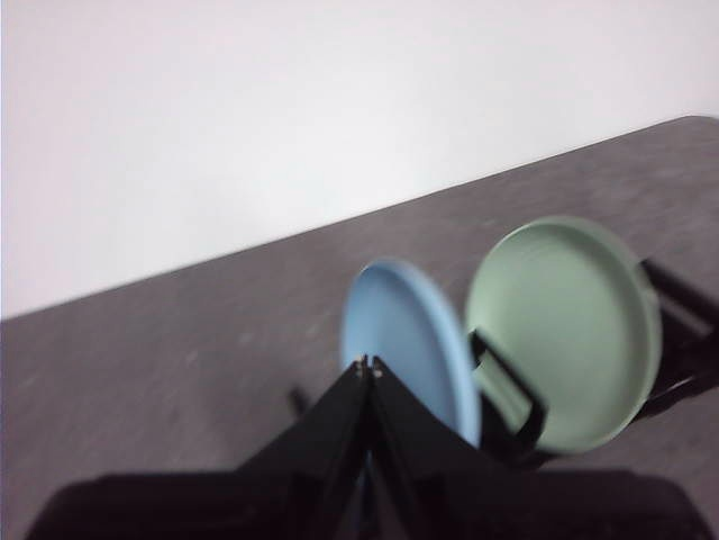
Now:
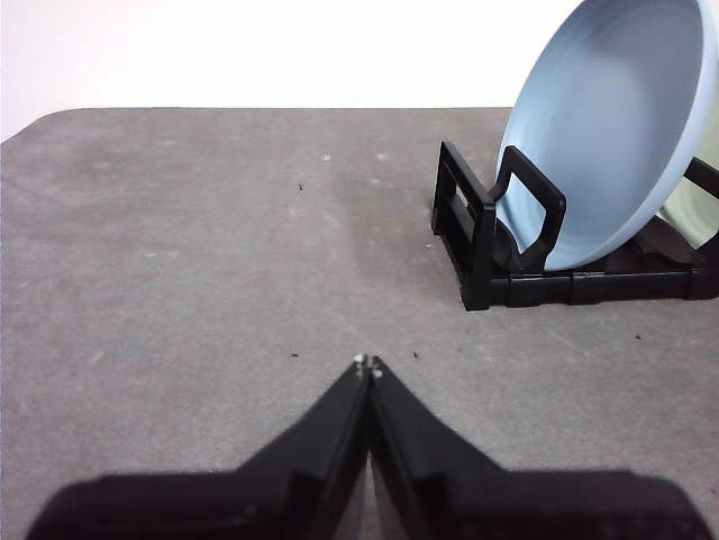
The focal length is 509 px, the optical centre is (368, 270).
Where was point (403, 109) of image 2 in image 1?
[256, 251]
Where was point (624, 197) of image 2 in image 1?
hidden
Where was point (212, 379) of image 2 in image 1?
out of view
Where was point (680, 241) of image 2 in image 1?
[493, 419]
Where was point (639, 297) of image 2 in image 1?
hidden
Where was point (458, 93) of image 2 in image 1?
[304, 221]
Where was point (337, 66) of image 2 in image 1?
[181, 232]
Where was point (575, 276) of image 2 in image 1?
hidden
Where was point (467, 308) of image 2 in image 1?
out of view
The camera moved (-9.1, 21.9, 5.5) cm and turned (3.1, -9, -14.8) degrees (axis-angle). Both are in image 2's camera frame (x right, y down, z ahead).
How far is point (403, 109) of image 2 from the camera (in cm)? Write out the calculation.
Match in image 1: (256, 251)
Lens distortion: small
Corrected for the turn = (256, 251) rotated by (-3.1, 9, 14.8) degrees = (342, 261)
Disparity in y = 261 - 109 = 152 px
Pixels from centre = 261 - 270 = -9 px
Depth = (focal length × move down - pixels from centre × move ahead) / disparity = (509 × 21.9 - (-9) × 5.5) / 152 = (11147.1 - (-49.5)) / 152 = 11196.6 / 152 = 73.7 cm
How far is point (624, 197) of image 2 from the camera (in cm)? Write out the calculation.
Match in image 1: hidden, so can't triangulate
Depth by eye ≈ 31.2 cm
